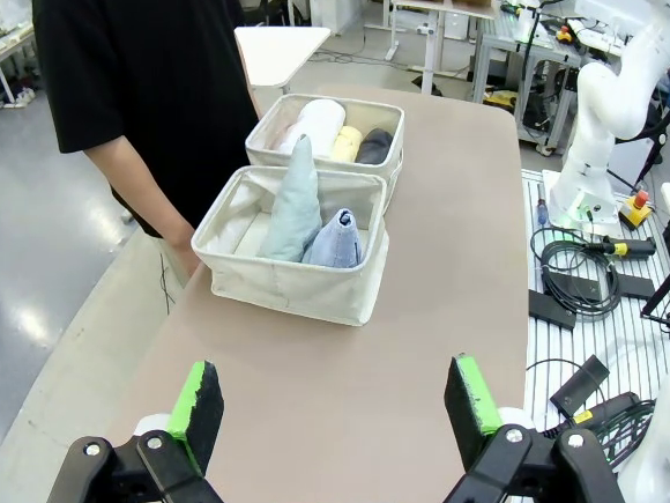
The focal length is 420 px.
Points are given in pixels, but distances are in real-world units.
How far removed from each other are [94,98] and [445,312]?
2.215 feet

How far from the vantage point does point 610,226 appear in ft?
3.187

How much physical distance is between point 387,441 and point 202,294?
398 millimetres

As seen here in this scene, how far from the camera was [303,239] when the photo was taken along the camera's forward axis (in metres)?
0.702

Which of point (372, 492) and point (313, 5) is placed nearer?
point (372, 492)

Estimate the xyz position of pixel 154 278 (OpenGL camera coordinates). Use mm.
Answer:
(-868, -126, -1881)

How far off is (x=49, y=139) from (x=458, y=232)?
3548mm

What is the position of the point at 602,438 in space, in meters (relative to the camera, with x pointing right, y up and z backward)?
(0.491, -0.338, -0.599)

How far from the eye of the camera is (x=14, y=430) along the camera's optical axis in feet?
4.301

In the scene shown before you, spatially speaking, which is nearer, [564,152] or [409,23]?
[564,152]

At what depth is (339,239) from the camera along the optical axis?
0.565 m

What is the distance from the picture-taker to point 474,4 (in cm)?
207.5

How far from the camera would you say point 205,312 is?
68.2 cm

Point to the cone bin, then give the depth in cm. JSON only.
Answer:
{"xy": [290, 281], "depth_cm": 61.0}

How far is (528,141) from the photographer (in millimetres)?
2631

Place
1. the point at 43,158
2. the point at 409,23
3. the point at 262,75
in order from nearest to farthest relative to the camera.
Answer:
the point at 262,75 → the point at 43,158 → the point at 409,23

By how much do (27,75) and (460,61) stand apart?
199.01 inches

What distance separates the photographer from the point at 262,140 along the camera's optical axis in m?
0.836
